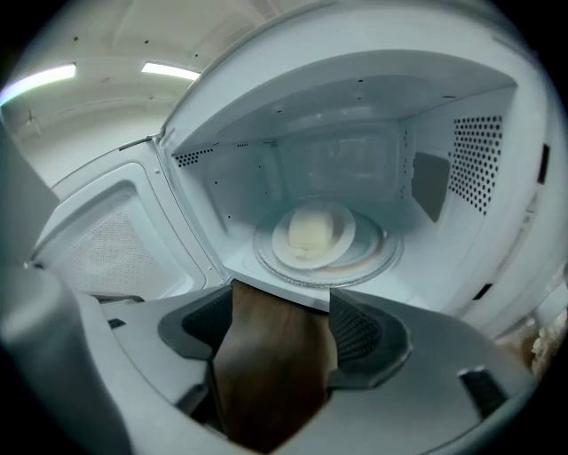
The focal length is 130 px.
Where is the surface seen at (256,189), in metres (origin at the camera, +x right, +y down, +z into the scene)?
(-0.062, -0.081, 0.293)

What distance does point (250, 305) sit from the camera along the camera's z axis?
0.604 feet

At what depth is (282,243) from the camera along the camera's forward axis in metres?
0.20

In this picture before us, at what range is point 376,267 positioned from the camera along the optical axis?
0.452 feet

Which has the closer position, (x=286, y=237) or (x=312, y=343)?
(x=312, y=343)

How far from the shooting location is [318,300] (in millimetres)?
133

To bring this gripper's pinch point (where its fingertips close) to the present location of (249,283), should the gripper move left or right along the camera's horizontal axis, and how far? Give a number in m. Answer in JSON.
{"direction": "left", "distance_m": 0.045}

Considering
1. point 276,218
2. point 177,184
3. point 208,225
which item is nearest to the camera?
point 177,184

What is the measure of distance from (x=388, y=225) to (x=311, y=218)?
0.485ft

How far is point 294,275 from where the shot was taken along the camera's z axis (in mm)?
159

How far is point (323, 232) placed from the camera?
168 mm

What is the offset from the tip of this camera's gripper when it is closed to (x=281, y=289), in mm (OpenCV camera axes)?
(5, 24, 48)

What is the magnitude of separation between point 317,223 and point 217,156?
0.588ft

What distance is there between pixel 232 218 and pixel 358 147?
0.30 metres

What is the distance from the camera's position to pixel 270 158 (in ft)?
1.02

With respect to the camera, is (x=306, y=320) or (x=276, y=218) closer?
(x=306, y=320)

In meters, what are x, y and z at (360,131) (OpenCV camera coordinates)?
(0.163, -0.200, 0.226)

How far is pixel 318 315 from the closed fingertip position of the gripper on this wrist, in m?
0.09

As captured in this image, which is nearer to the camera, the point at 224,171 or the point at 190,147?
the point at 190,147

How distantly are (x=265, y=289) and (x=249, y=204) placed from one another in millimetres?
174

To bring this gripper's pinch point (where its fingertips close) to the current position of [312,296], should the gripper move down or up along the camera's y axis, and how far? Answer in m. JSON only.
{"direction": "down", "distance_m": 0.024}

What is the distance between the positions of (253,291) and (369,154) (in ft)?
1.18

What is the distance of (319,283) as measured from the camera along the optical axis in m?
0.14

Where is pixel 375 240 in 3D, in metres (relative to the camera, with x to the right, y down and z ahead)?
(0.142, 0.023, 0.183)

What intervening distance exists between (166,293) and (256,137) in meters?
0.31

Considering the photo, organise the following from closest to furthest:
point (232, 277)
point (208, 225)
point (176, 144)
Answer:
point (176, 144)
point (208, 225)
point (232, 277)

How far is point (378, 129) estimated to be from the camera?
0.20m
